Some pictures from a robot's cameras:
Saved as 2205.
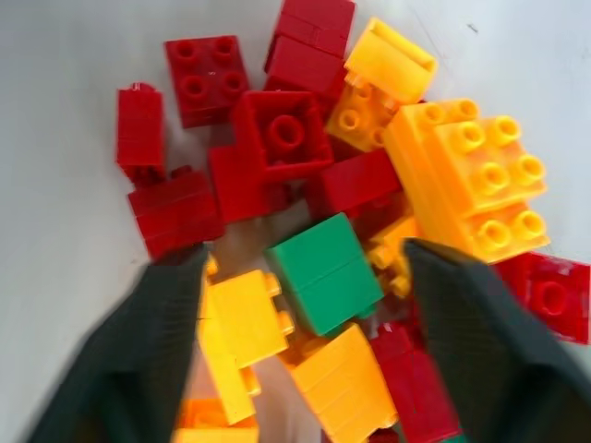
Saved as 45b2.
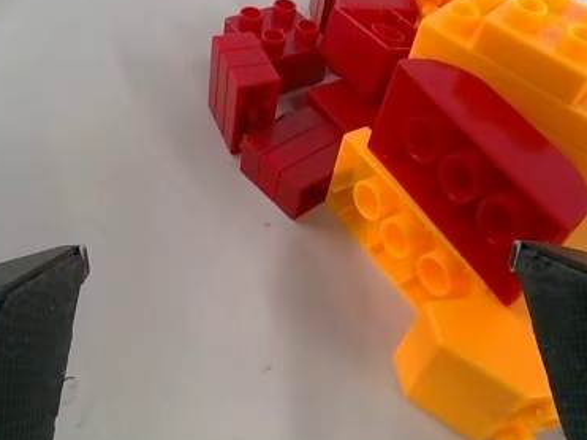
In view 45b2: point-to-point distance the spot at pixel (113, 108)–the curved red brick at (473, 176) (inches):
5.0
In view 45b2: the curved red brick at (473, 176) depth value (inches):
5.3
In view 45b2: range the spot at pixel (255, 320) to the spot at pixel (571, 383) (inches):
3.7
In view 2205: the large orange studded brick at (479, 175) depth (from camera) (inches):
4.6
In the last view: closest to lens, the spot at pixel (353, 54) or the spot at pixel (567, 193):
spot at pixel (567, 193)
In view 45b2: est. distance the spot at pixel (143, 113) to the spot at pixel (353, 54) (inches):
2.8
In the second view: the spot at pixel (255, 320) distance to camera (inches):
6.6
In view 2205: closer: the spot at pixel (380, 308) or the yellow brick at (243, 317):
yellow brick at (243, 317)
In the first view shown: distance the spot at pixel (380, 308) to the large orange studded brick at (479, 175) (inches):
2.4
